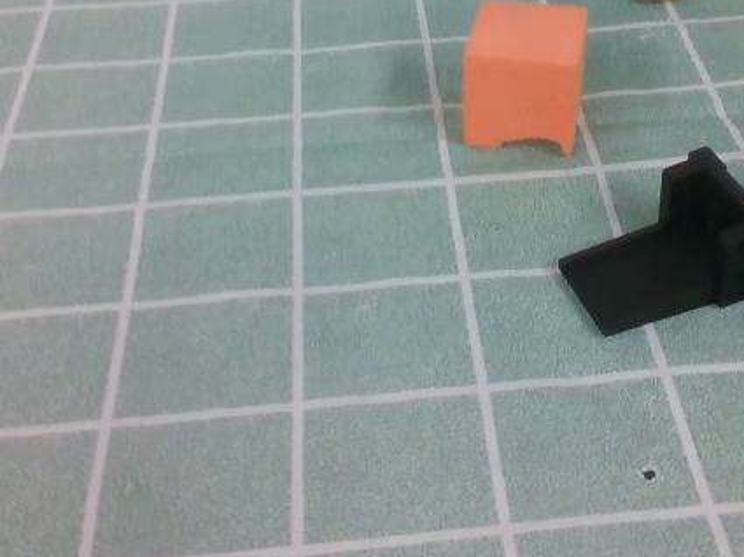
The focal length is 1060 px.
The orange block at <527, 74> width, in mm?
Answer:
The orange block at <527, 74> is roughly 38 mm across.
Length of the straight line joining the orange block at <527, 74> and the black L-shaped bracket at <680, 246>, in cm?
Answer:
Measured point to point, the orange block at <527, 74> and the black L-shaped bracket at <680, 246> are 7.0 cm apart.
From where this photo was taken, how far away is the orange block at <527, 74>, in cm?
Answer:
The depth of the orange block at <527, 74> is 32.9 cm.
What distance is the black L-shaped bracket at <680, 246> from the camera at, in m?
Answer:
The distance between the lens and the black L-shaped bracket at <680, 246> is 0.309 m.
